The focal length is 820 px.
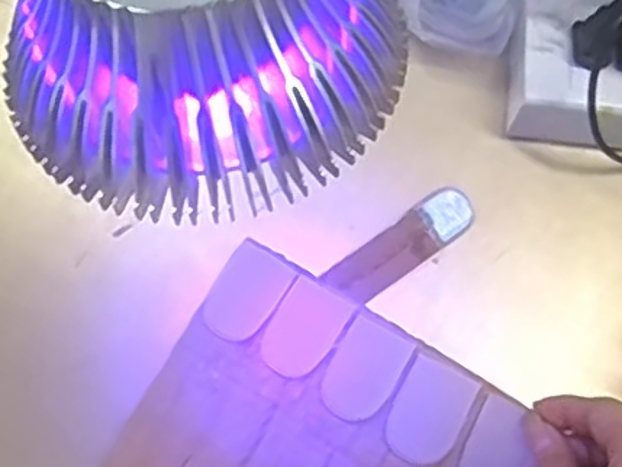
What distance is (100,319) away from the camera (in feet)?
1.39

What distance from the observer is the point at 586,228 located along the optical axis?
42.7 centimetres

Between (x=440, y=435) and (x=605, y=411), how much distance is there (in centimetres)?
8.0

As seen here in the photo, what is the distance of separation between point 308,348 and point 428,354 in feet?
0.19

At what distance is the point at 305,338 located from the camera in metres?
0.40

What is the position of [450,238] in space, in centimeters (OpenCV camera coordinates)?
(7.3, 0.3, 42.5)

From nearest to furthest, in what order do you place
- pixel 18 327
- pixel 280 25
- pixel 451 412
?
pixel 280 25
pixel 451 412
pixel 18 327

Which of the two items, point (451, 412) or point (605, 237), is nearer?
point (451, 412)

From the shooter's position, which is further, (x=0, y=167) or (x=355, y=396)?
(x=0, y=167)

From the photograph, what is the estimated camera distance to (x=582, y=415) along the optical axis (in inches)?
13.58

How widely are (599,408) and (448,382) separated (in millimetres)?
74

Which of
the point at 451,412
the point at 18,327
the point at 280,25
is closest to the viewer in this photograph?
the point at 280,25

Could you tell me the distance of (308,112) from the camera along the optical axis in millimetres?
167

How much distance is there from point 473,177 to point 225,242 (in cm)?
13.8

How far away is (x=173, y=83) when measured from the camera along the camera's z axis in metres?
0.16

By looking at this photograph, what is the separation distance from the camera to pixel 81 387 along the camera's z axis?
1.356 ft

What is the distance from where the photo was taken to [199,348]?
0.41m

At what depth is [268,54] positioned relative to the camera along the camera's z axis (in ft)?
0.52

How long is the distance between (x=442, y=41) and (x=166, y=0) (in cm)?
30.5

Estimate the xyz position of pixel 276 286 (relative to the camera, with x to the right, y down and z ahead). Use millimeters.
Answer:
(-17, 26, 408)

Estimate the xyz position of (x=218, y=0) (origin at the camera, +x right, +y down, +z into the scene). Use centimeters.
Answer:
(-1.7, -4.3, 15.0)

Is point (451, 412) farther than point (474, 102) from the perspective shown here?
No

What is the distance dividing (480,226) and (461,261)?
0.02 m
